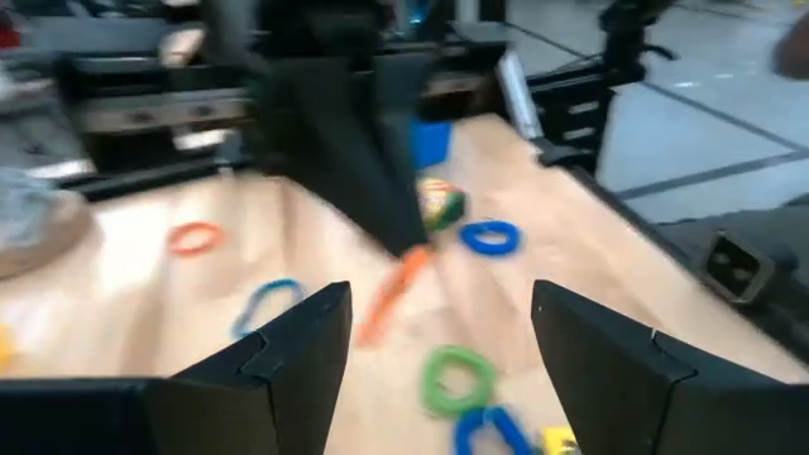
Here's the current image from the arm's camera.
**tcp to the blue bin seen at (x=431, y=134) along the approach axis, how far
Measure in cm.**
41.4

